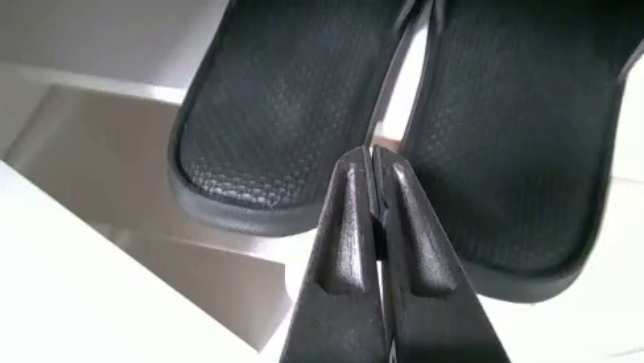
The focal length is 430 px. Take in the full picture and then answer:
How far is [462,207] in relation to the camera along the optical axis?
16.5 cm

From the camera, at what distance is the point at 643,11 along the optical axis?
0.588ft

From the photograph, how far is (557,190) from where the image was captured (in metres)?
0.165

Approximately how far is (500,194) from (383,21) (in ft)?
0.337

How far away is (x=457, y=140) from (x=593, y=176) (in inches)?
2.18

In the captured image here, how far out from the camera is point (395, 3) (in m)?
0.213

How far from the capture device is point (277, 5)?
21.9cm

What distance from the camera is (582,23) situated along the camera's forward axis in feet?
0.635

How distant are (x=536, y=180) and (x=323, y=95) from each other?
3.84 inches

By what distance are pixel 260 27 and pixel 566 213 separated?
0.534ft

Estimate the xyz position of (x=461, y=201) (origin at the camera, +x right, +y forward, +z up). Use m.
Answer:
(0.055, 0.166, -0.008)

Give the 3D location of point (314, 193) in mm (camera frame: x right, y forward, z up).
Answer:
(-3, 179, -5)

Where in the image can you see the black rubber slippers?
(290,94)

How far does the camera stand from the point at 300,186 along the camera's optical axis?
0.181m

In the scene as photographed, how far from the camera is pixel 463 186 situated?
169 mm
